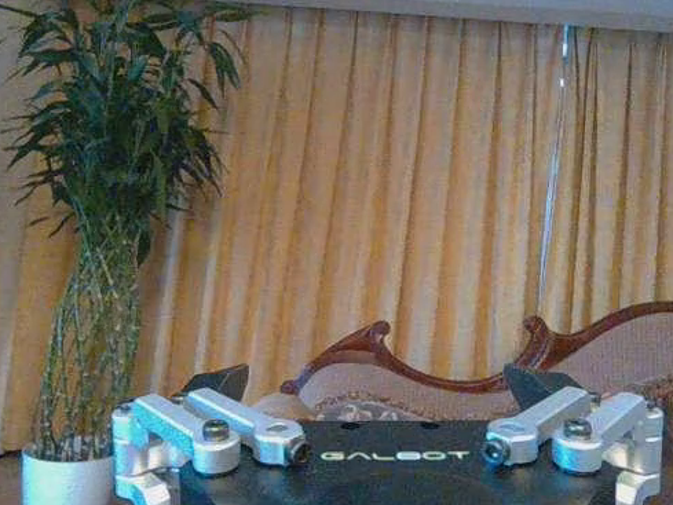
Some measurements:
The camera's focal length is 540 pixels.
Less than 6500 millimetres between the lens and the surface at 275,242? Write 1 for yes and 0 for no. 1
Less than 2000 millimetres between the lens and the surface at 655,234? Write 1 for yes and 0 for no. 0
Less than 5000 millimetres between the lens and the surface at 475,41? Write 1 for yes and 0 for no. 1
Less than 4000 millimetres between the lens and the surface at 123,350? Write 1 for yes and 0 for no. 1
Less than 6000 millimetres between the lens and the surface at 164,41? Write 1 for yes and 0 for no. 1
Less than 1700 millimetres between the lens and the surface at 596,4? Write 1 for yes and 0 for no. 0
